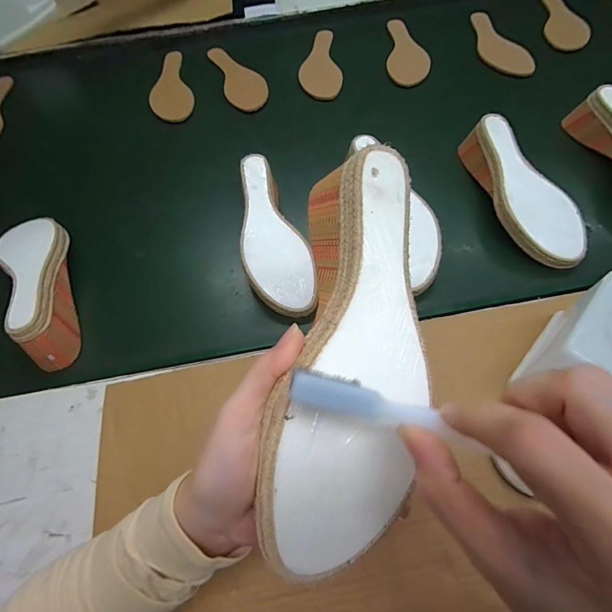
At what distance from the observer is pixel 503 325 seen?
40.9 cm

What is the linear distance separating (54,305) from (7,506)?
21.6 cm

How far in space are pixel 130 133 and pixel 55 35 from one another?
470mm

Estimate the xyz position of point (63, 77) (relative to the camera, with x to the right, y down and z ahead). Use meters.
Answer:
(-0.520, -0.491, 0.782)

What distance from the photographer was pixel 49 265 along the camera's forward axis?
46.7 cm

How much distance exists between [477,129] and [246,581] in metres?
0.617

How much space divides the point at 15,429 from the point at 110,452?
0.123 m

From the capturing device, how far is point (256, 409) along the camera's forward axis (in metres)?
0.182

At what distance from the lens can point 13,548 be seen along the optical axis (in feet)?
1.130

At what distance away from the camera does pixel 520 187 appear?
476mm

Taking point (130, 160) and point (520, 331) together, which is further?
point (130, 160)

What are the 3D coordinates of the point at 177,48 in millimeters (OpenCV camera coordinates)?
(-274, -550, 778)

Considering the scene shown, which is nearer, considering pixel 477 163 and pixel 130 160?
pixel 477 163

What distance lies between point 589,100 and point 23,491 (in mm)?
880

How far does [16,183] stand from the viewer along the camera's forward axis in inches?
27.25

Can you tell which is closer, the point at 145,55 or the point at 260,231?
the point at 260,231

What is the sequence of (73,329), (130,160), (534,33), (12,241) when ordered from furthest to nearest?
(534,33), (130,160), (12,241), (73,329)

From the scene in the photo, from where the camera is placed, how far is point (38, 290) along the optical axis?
436 mm

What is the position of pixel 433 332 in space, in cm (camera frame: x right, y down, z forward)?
(14.7, 3.1, 41.9)

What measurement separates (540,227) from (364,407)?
0.436 metres

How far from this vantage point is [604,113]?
528 mm

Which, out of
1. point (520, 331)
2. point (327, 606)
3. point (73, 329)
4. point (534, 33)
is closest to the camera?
point (327, 606)

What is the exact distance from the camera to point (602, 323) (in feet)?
0.976
